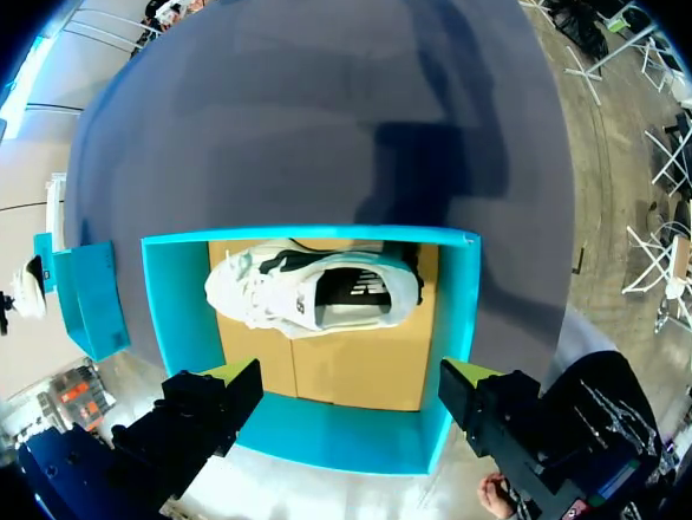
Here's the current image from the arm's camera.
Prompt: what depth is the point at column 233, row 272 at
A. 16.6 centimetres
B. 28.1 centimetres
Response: B. 28.1 centimetres

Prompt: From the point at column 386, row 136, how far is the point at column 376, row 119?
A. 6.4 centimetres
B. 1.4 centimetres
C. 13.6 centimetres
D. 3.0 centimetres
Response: D. 3.0 centimetres

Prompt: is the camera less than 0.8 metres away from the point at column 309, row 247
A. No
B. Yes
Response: B. Yes

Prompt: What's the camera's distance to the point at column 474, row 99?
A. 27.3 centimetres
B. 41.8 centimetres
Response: A. 27.3 centimetres

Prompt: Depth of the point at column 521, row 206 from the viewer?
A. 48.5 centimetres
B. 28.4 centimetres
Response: B. 28.4 centimetres

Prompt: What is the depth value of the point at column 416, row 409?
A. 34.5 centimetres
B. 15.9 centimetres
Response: A. 34.5 centimetres

